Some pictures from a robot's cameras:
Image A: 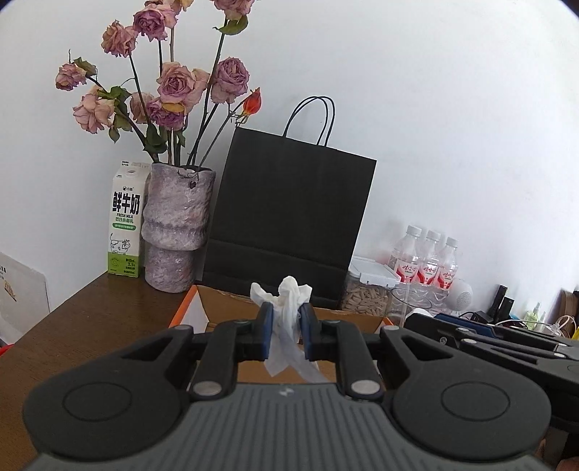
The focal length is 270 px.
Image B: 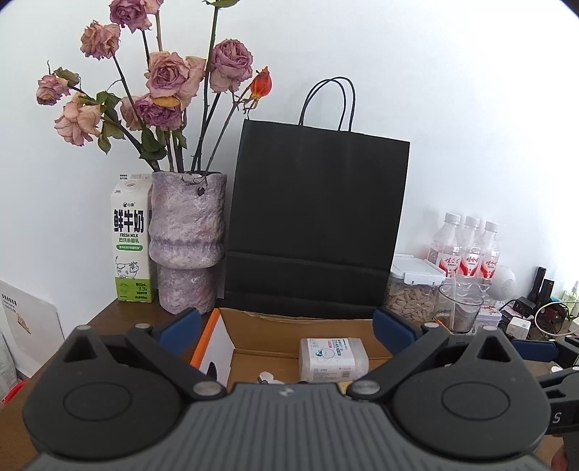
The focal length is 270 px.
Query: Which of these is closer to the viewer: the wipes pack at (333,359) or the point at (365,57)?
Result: the wipes pack at (333,359)
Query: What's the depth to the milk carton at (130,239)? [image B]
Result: 16.1 inches
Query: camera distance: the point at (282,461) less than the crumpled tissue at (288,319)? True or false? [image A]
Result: true
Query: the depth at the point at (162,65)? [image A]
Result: 11.5 inches
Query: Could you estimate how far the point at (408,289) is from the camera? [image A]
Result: 19.5 inches
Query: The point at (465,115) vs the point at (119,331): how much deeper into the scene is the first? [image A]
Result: 7.1 inches
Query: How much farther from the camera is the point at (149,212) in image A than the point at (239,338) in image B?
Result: 3.4 inches
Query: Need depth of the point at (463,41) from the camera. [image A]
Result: 17.8 inches
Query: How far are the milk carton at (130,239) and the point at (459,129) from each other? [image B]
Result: 26.4 inches
